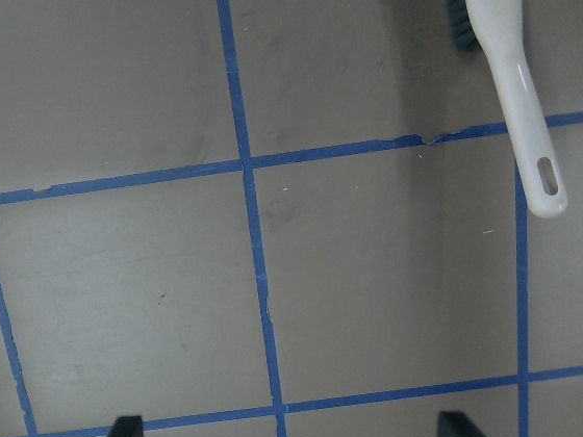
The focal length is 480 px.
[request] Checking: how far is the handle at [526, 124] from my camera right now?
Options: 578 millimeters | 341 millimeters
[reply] 341 millimeters
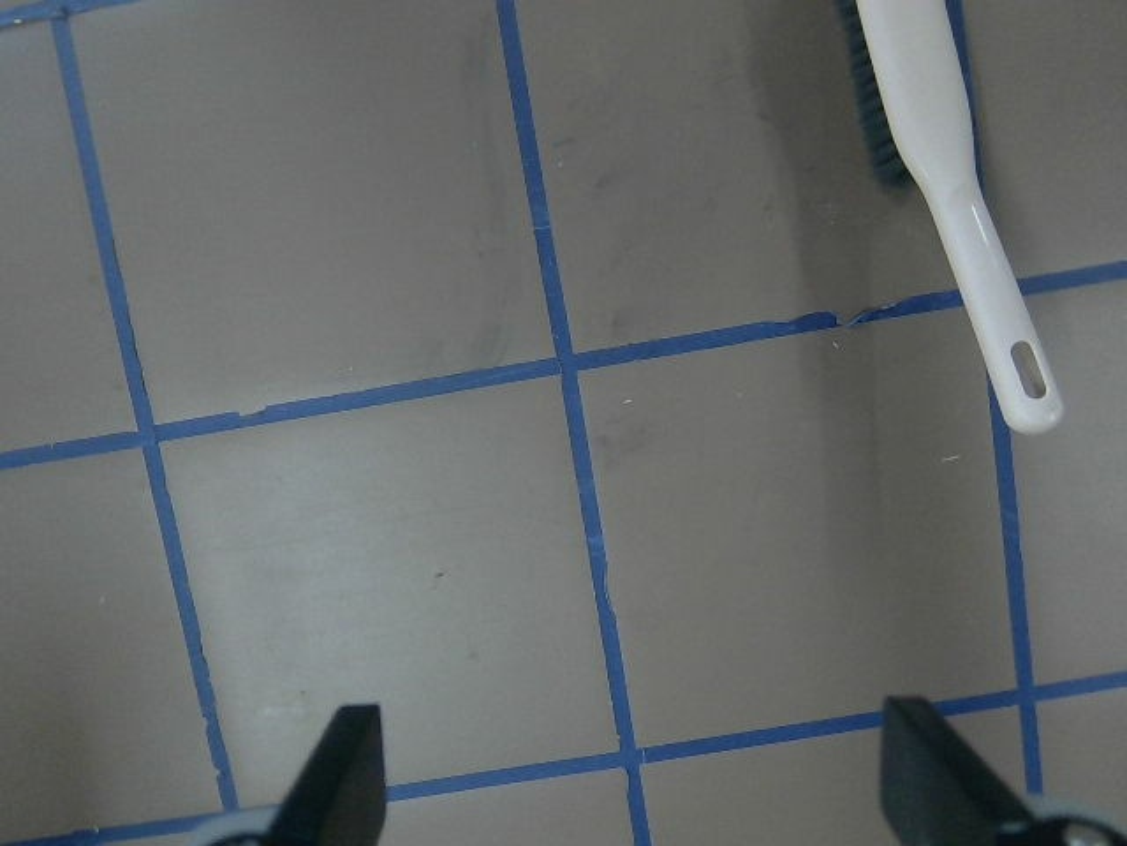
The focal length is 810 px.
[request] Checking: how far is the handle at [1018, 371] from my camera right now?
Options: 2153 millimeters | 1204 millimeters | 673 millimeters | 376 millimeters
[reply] 376 millimeters
